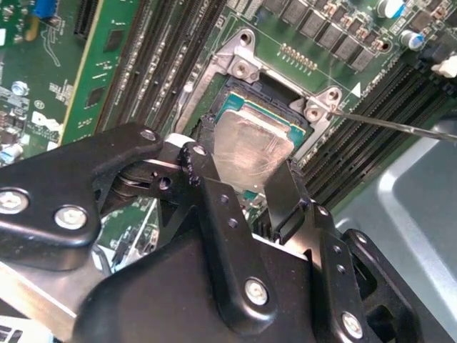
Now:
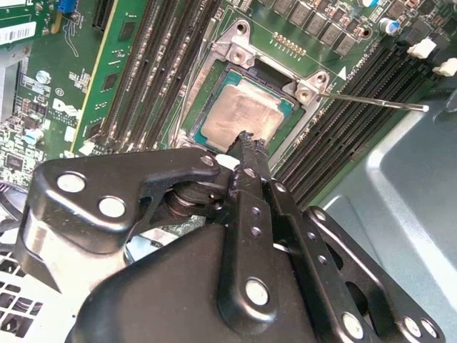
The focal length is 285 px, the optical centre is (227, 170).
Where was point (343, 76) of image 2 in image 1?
[357, 93]
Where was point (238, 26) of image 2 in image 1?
[242, 36]
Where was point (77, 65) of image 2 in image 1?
[59, 75]
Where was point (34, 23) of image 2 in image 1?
[3, 30]
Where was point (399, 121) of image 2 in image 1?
[414, 144]
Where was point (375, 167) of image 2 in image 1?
[388, 191]
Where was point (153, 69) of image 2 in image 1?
[145, 82]
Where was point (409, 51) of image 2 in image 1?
[434, 68]
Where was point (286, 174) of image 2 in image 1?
hidden
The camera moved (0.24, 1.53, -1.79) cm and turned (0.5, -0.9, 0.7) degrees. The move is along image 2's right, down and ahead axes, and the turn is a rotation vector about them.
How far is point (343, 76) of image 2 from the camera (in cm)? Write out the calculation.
In image 1: (357, 93)
Lens distortion: small
Without the rotation = (357, 93) rotated by (-0.5, 0.9, -0.7) degrees = (361, 93)
Shift in x = 361 - 343 = 18 px
Pixels from centre = 361 - 227 = 134 px
Depth = (focal length * move right - pixels from centre * move ahead) / shift = (285 * 0.24 - 134 * (-1.79)) / 18 = (68.4 - (-239.86)) / 18 = 308.26 / 18 = 17.1 cm
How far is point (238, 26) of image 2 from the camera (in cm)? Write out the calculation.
In image 1: (242, 36)
Lens distortion: small
Without the rotation = (242, 36) rotated by (-0.5, 0.9, -0.7) degrees = (245, 39)
Shift in y = 39 - 26 = 13 px
Pixels from centre = 39 - 170 = -131 px
Depth = (focal length * move down - pixels from centre * move ahead) / shift = (285 * 1.53 - (-131) * (-1.79)) / 13 = (436.05 - 234.49) / 13 = 201.56 / 13 = 15.5 cm
